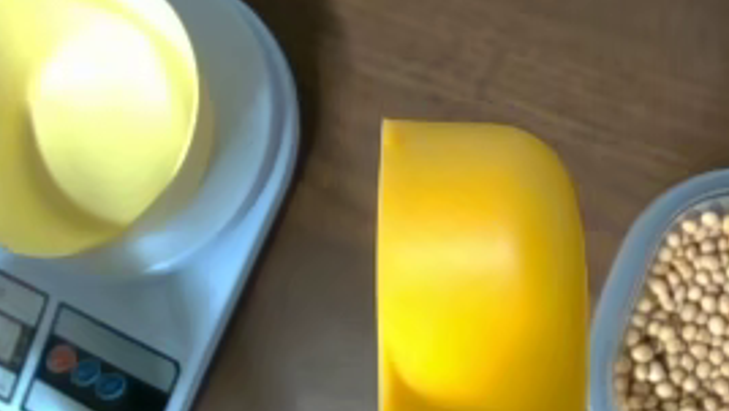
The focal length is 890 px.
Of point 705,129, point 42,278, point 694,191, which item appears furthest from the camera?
point 42,278

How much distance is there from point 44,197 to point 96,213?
0.079ft

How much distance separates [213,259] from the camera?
391 millimetres

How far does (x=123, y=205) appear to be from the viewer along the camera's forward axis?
15.02 inches

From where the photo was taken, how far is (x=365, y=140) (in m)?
0.410

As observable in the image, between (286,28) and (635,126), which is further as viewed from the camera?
(286,28)

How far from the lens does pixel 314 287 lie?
402 mm

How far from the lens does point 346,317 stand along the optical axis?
0.396 metres

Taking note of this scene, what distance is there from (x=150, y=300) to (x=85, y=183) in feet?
0.191

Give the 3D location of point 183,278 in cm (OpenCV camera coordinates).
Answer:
(-8.0, 3.3, 39.1)

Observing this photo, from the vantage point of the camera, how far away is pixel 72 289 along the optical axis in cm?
40.2

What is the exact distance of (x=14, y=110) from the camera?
39.2 cm

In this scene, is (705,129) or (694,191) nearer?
(694,191)

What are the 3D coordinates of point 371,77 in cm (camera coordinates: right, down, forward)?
(0.3, -5.8, 41.5)

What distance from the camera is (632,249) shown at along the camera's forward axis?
31.0 cm

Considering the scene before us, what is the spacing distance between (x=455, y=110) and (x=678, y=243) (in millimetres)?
124

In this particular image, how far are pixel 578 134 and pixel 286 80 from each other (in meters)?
0.132
